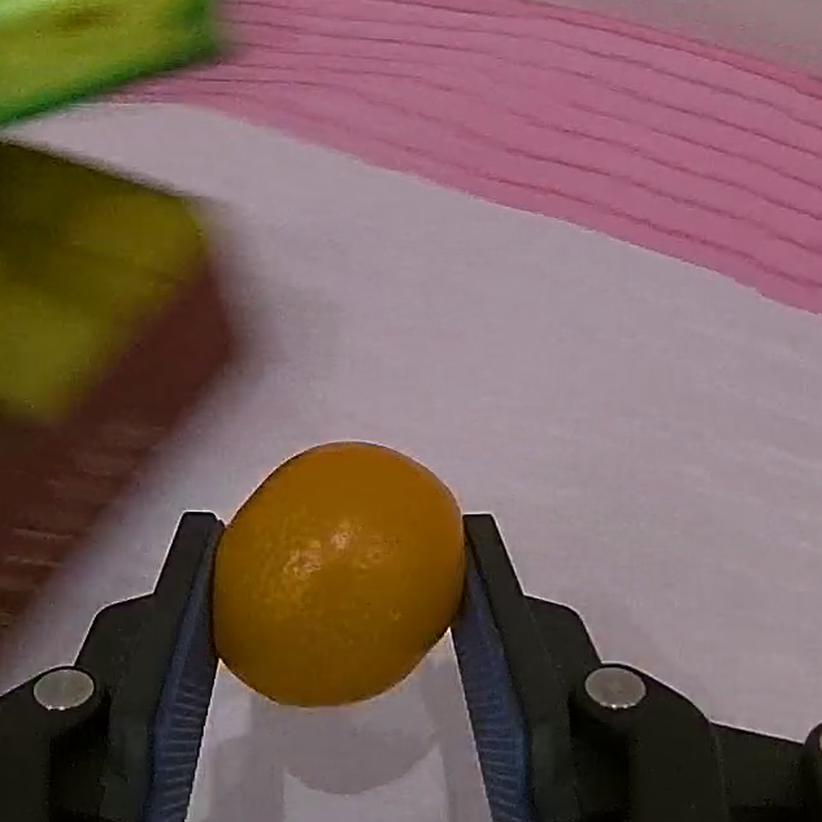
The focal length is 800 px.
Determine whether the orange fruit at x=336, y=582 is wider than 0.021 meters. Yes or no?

Yes.

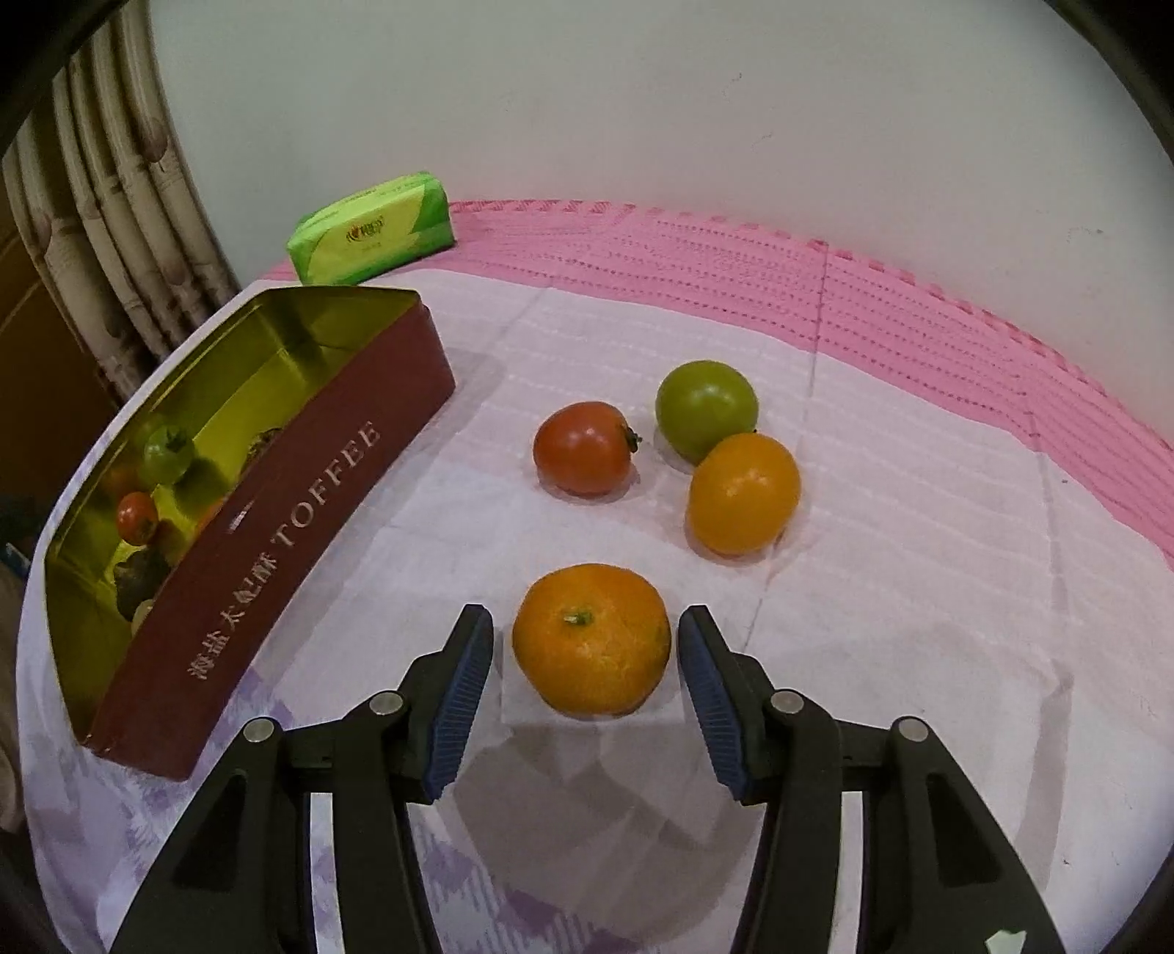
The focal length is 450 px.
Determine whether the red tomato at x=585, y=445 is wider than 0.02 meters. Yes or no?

Yes.

